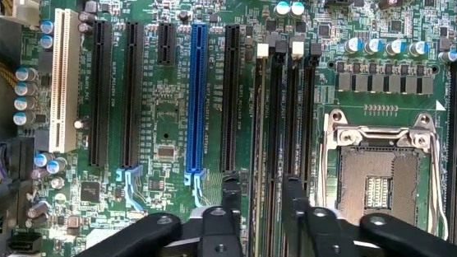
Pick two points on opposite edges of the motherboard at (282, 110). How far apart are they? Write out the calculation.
Real span ≈ 26.6 cm
Opposite edges: (19, 105), (447, 114)
Apparent span = √((447 − 19)² + (114 − 105)²) = 428 px
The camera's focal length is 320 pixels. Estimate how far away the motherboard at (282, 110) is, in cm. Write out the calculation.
Distance from the camera = focal length × real span / apparent span = 320 × 26.6 / 428 = 19.9 cm
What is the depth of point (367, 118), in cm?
20.3
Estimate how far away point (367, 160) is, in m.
0.201
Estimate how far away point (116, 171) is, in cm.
19.0
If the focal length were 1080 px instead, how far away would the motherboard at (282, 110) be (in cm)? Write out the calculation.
Distance from the camera = focal length × real span / apparent span = 1080 × 26.6 / 428 = 67.1 cm
